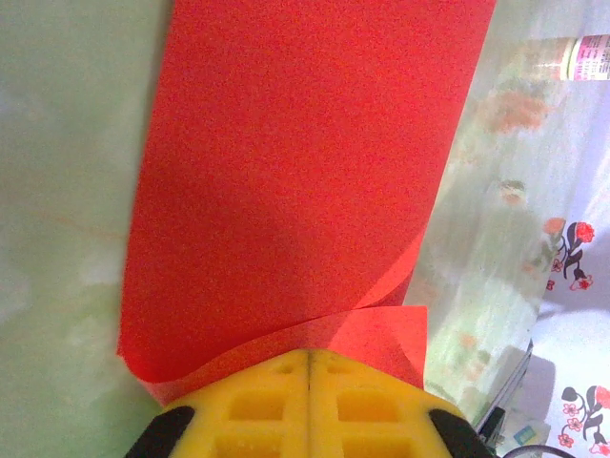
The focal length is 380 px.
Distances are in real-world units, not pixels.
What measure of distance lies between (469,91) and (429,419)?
0.393 ft

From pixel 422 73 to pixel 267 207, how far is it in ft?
0.211

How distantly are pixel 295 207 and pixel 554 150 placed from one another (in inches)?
12.35

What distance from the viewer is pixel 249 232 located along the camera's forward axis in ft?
0.234

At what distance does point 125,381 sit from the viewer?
0.195ft

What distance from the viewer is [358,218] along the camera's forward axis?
0.098 m

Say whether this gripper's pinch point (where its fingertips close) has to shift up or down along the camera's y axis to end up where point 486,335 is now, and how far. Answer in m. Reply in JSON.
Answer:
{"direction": "down", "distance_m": 0.051}

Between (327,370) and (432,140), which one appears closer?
(327,370)

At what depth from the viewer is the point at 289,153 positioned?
7.4 centimetres

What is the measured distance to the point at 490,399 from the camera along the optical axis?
0.388 m

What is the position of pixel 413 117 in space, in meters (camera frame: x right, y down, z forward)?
(0.031, -0.031, 0.106)

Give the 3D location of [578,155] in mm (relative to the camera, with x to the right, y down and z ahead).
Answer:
(329, -89, 446)

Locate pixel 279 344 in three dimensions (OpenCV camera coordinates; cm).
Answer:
(-0.6, 2.7, 8.6)

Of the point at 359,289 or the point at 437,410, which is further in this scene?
the point at 359,289

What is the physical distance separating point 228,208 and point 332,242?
33 millimetres

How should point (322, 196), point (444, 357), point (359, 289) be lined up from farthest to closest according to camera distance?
point (444, 357) → point (359, 289) → point (322, 196)

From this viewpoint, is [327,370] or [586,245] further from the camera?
[586,245]

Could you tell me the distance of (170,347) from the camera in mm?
64

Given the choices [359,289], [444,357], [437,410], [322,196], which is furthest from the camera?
[444,357]

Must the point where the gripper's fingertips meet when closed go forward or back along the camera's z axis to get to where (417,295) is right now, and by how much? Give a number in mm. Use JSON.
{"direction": "forward", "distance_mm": 53}

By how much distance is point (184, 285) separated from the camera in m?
0.063

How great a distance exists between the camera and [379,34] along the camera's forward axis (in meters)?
0.086

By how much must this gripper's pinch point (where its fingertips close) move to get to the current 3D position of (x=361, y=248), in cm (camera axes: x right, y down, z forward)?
(1.4, -2.4, 0.7)

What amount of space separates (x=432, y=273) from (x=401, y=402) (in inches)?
3.79

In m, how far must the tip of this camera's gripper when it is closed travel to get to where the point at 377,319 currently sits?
0.029

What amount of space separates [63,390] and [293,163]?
5.3cm

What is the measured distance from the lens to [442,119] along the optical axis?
4.72 inches
